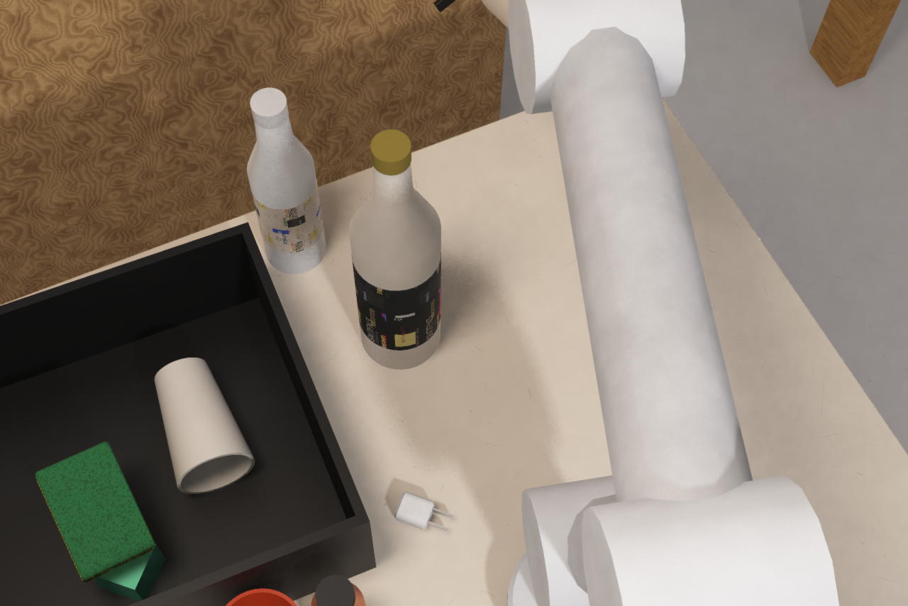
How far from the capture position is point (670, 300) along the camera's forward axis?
0.71 metres

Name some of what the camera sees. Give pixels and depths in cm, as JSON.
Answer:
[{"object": "charger", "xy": [418, 511], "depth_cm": 107.5}, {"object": "cup", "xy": [200, 428], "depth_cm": 105.5}]

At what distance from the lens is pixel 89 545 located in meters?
0.98

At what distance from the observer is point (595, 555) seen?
2.126 ft

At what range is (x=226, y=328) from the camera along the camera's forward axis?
117.7cm

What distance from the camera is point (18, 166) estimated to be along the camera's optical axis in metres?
1.53

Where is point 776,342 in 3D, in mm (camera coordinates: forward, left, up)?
(1181, -308, -38)

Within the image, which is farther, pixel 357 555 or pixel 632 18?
pixel 357 555

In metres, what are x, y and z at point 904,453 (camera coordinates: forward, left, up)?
(1.127, -0.411, -0.137)

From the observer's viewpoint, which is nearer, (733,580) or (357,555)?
(733,580)

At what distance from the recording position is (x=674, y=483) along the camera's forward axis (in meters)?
0.64

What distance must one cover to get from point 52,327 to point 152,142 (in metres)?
0.56

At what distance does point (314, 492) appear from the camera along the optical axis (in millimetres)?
1099

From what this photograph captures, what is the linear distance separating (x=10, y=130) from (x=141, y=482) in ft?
1.89

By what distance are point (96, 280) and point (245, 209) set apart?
0.75 metres

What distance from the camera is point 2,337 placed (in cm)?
107.7

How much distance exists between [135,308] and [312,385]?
0.692 feet

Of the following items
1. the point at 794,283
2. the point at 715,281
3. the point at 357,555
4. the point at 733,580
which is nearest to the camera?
the point at 733,580
